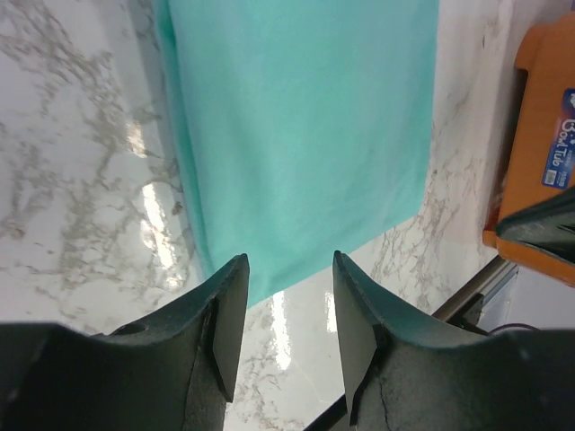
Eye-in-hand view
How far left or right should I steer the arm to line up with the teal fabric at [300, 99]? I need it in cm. right: 0.7
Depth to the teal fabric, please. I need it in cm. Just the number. 21.6
